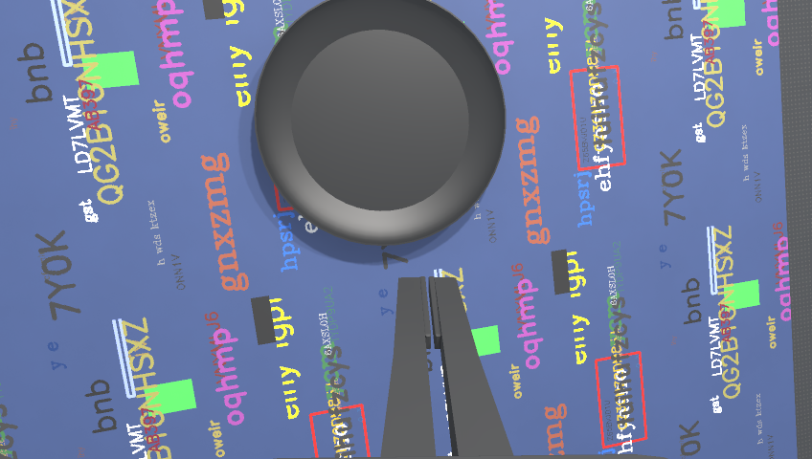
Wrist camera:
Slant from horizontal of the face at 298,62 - 22°
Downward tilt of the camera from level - 79°
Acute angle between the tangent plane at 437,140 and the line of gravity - 90°
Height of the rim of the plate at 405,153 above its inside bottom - 1.3 cm
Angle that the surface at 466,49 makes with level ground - 30°
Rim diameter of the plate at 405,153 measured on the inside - 16.5 cm
